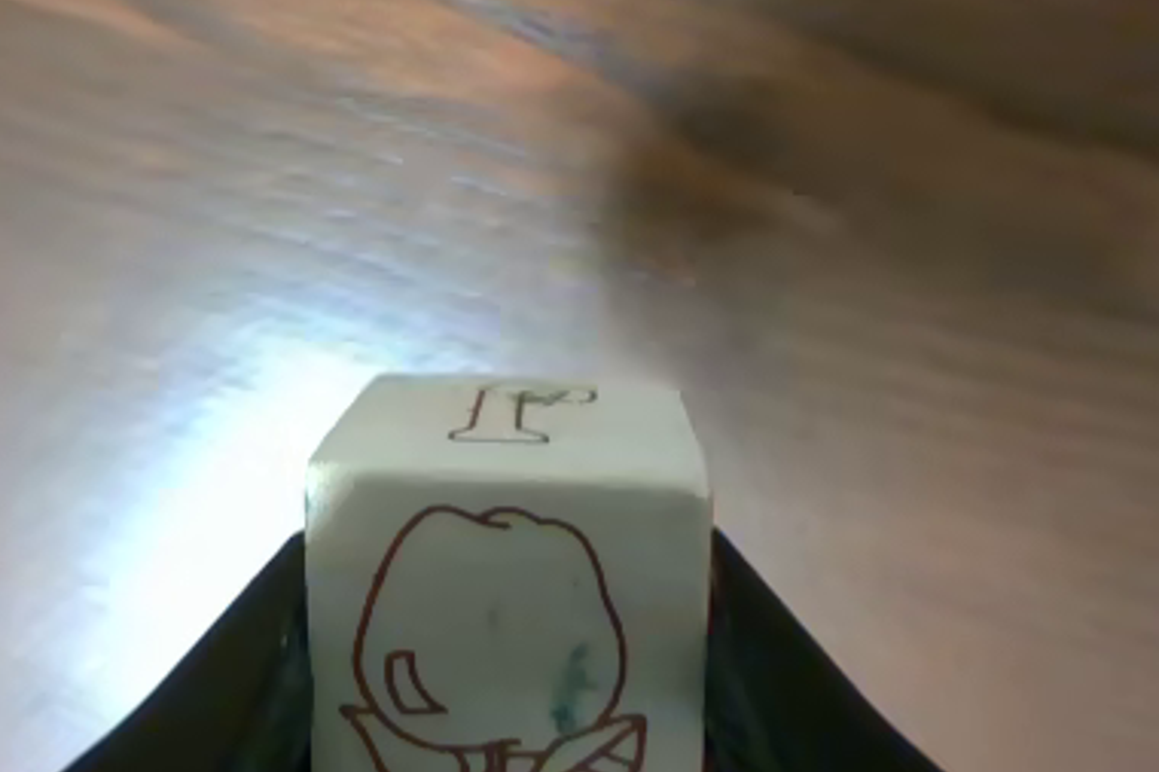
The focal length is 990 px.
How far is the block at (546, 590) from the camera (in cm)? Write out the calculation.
Physical span ≈ 3.0 cm
Edge pixels: (309, 590), (709, 590)
Span in pixels = 709 - 309 = 400 px
Depth = focal length × physical span / span in pixels = 990 × 3.0 / 400 = 7.4 cm
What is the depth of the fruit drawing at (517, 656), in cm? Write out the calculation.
Physical span ≈ 2.1 cm
Edge pixels: (355, 656), (626, 656)
Span in pixels = 626 - 355 = 271 px
Depth = focal length × physical span / span in pixels = 990 × 2.1 / 271 = 7.7 cm
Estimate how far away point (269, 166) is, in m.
0.154
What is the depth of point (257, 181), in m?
0.155
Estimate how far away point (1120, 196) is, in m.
0.134
